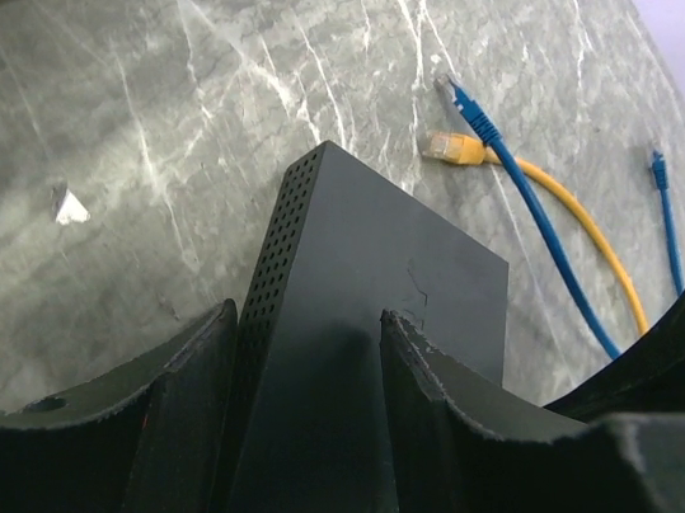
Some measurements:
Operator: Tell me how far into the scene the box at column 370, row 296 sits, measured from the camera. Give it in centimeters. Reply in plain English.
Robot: The box at column 370, row 296 lies at roughly 15.7 cm from the camera.
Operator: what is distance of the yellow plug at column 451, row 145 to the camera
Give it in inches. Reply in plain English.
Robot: The range from the camera to the yellow plug at column 451, row 145 is 9.6 in.
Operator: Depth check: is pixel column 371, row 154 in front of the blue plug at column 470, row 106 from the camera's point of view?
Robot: yep
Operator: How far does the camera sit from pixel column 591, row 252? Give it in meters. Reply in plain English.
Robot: Pixel column 591, row 252 lies at roughly 0.318 m from the camera.
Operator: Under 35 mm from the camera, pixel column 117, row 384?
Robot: nope
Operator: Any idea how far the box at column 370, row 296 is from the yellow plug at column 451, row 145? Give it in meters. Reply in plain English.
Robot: The distance separating the box at column 370, row 296 and the yellow plug at column 451, row 145 is roughly 0.118 m.
